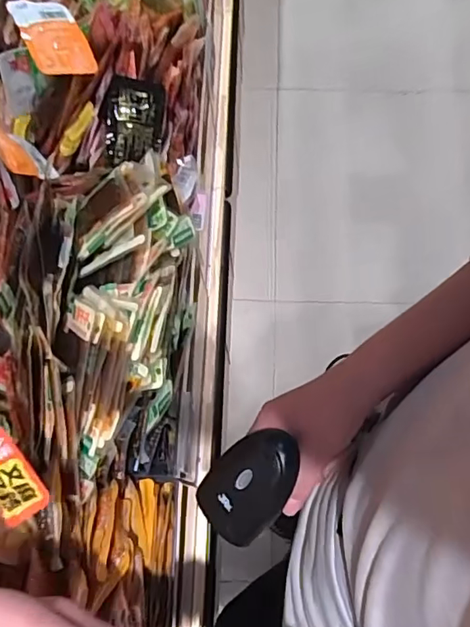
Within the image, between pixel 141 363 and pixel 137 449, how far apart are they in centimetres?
9.3

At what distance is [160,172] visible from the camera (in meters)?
0.667

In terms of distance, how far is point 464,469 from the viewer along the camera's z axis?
29.6 cm

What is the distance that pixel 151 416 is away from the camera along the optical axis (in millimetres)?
554

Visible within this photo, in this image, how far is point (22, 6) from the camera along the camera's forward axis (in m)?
0.661

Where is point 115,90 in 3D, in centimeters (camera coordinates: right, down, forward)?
(-15.0, -27.6, 68.4)

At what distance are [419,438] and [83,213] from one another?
1.587 feet

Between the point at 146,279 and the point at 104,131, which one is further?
the point at 104,131

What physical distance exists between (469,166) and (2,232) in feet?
6.327

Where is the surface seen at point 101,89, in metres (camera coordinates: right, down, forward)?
(-0.167, -0.278, 0.687)

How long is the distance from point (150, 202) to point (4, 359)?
21.9 centimetres

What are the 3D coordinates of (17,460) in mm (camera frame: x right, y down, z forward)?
(-165, 114, 393)

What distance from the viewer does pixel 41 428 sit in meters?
0.516

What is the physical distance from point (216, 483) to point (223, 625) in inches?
21.34

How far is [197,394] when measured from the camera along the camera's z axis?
786 mm

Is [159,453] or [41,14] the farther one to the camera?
[41,14]

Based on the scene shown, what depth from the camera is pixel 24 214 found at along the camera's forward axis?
23.68 inches

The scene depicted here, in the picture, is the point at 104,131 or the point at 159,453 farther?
the point at 104,131

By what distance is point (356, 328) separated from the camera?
1.630 meters

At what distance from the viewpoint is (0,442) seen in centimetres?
39.6

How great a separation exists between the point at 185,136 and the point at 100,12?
17.2cm
